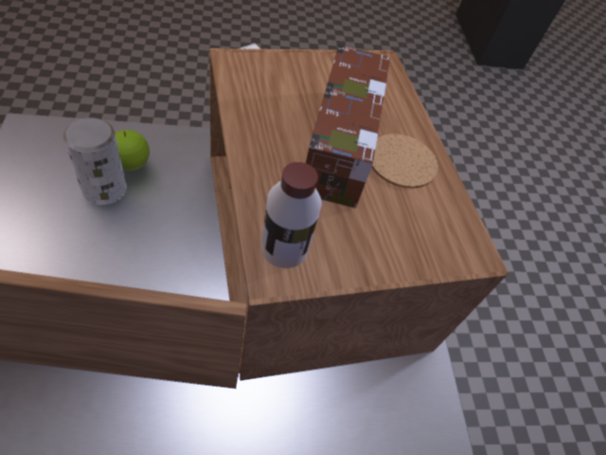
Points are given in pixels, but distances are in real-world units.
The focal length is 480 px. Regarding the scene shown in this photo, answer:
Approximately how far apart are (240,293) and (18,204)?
1.191ft

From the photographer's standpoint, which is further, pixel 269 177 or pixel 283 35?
pixel 283 35

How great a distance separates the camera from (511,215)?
206.1 cm

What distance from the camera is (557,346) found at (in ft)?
5.62

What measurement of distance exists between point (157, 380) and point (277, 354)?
16.2 centimetres

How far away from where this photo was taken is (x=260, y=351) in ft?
1.78

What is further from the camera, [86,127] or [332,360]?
[86,127]

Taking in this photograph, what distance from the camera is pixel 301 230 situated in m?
0.42

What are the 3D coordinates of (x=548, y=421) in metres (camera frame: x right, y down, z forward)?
(0.792, 0.624, 1.545)

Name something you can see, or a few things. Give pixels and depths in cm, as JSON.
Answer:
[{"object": "coaster", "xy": [404, 161], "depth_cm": 58.2}, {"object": "can", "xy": [96, 160], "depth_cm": 66.0}, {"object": "bottle", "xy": [291, 216], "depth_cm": 40.9}, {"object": "box", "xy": [348, 125], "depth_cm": 50.0}]

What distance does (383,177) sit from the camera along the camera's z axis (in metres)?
0.56

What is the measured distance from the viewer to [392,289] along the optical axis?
0.48 meters

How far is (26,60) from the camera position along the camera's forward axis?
7.144 ft

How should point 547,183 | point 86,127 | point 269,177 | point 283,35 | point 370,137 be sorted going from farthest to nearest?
point 283,35 > point 547,183 > point 86,127 > point 269,177 > point 370,137

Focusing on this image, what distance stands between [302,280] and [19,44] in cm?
238.5

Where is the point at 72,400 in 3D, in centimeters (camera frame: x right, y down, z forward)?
(-27.4, 20.5, 56.9)

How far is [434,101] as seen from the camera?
2.45 m

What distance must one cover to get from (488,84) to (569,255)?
110.2cm
